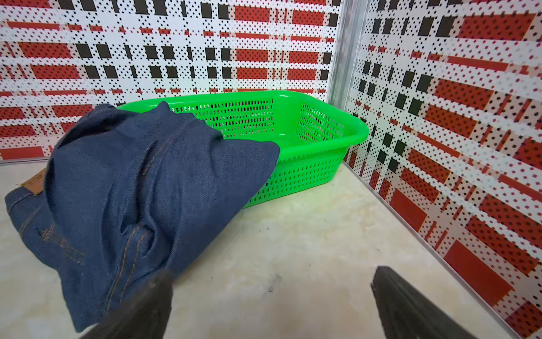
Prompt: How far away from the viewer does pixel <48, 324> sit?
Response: 18.3 cm.

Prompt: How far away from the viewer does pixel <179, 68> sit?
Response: 43.3 cm.

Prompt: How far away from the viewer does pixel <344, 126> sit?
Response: 36.6 cm.

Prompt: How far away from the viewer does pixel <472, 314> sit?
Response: 21.3 cm.

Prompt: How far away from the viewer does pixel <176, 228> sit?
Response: 16.8 cm.

